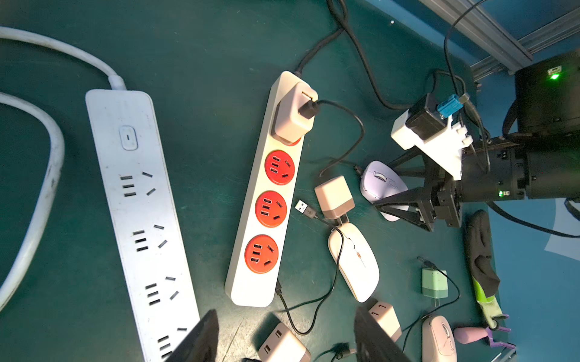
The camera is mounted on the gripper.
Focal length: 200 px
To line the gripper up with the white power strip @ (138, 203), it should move one hundred eighteen millimetres left and ten millimetres up.
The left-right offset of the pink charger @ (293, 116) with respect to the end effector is seven millimetres right.
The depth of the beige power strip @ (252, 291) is two hundred millimetres.
